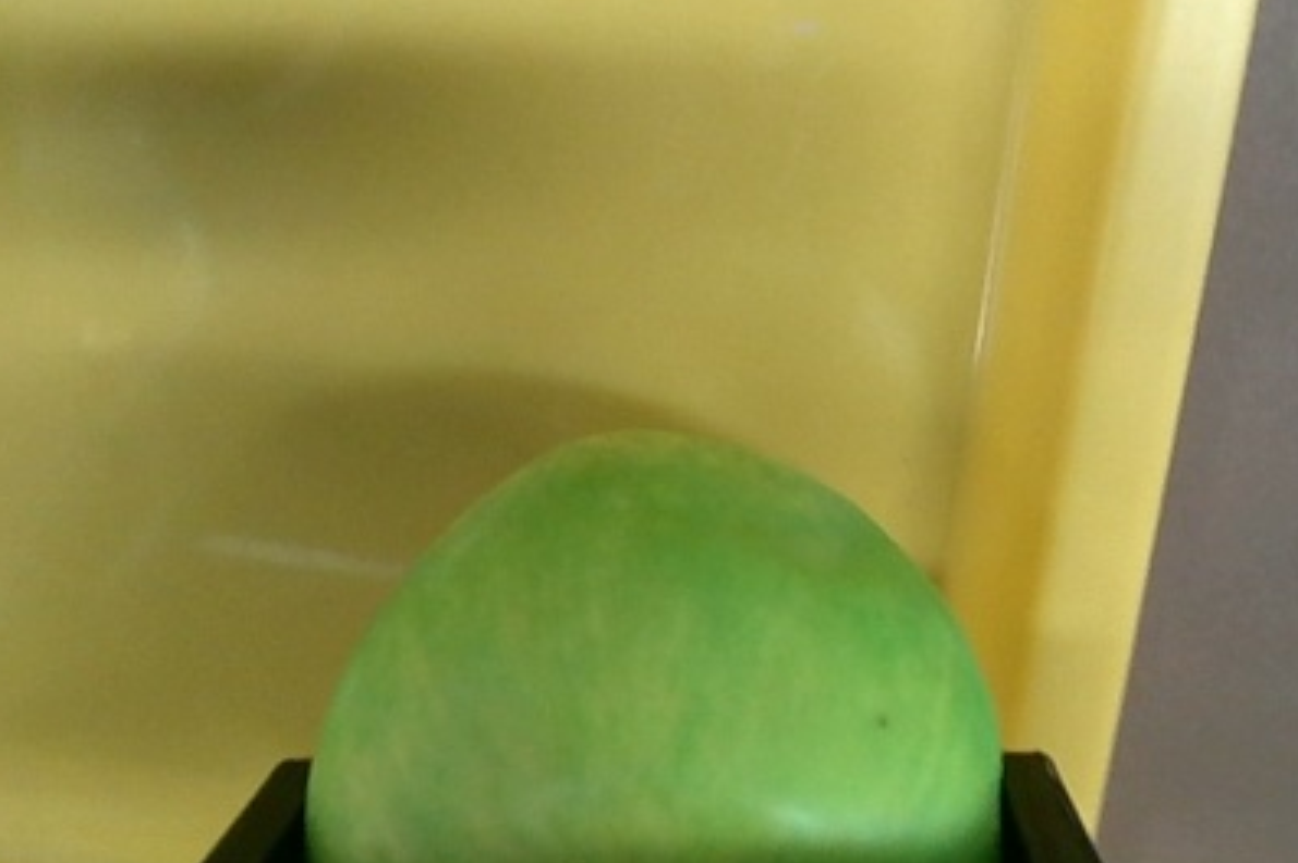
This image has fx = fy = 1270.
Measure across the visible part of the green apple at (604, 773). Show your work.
True size ≈ 7.4 cm
Edges: (312, 773), (1002, 773)
Apparent size = 1002 - 312 = 690 px
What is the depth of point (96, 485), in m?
0.212
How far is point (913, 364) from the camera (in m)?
0.193
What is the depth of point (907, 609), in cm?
13.9
